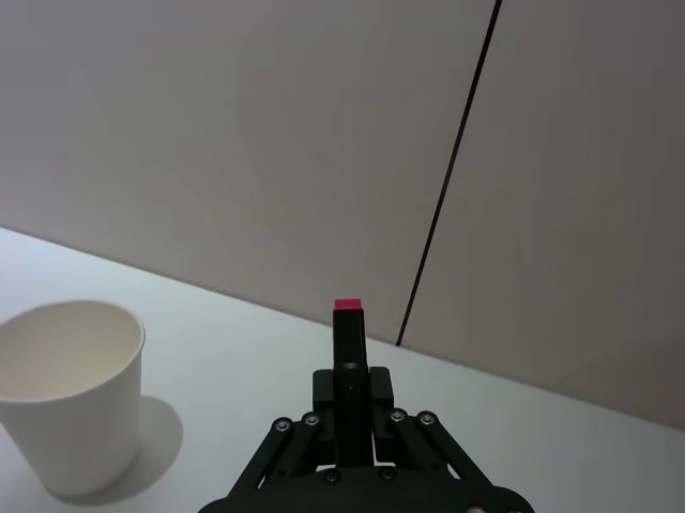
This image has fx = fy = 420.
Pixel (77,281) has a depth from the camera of 45.9 centimetres.
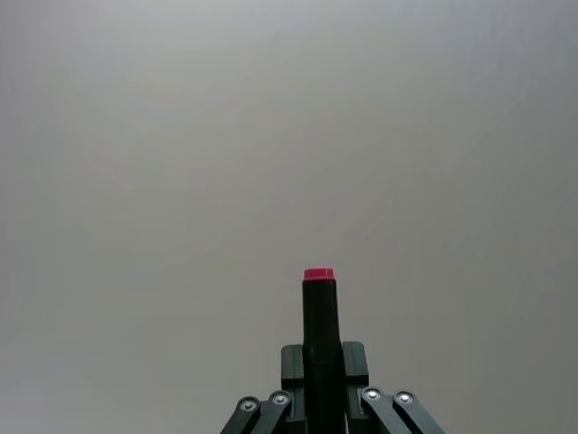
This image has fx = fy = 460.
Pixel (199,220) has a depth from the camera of 48.2 centimetres.
